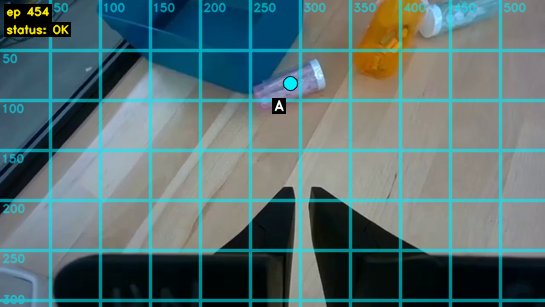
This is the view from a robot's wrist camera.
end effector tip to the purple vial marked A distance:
15.8cm
